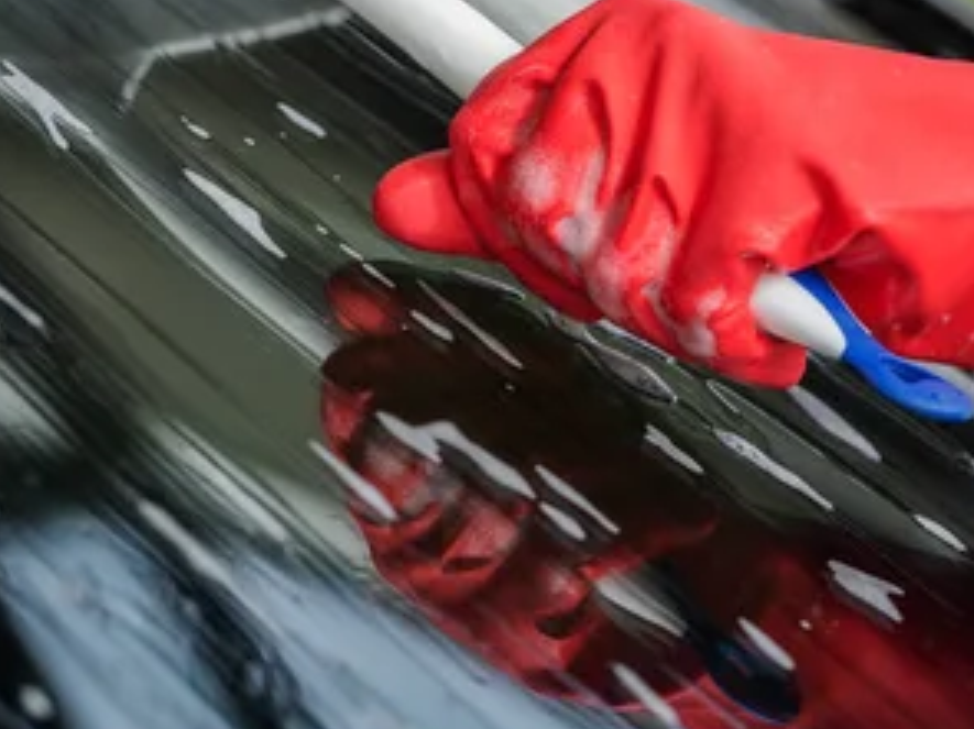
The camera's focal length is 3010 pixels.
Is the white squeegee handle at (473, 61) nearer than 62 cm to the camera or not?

No

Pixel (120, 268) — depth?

Maybe 81.1 cm.

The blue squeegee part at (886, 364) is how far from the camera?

That's 76.6 cm.

